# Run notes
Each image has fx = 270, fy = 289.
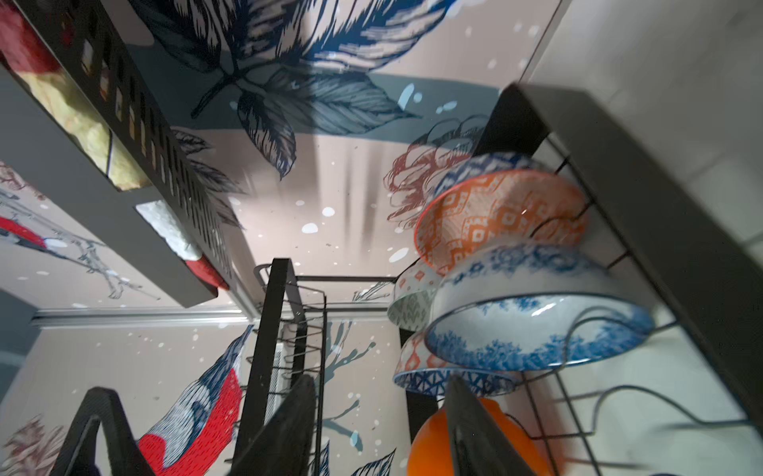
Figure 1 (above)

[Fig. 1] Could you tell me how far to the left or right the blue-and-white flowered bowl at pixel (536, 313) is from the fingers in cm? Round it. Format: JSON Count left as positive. {"left_cm": -12}
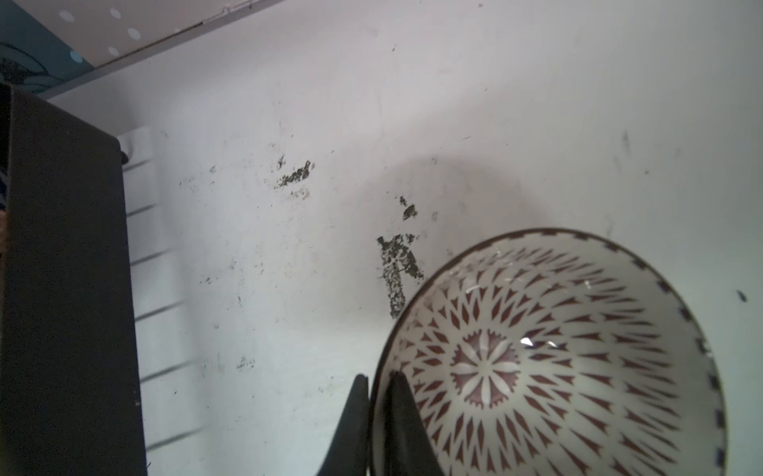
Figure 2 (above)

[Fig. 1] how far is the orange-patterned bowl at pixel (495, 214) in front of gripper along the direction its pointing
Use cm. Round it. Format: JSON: {"answer_cm": 16}
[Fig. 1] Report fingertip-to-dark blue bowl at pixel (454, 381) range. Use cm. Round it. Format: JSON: {"answer_cm": 3}
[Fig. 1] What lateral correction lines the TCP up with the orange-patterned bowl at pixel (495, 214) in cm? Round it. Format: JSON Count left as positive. {"left_cm": -11}
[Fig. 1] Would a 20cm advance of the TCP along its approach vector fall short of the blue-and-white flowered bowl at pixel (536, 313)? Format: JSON {"answer": false}
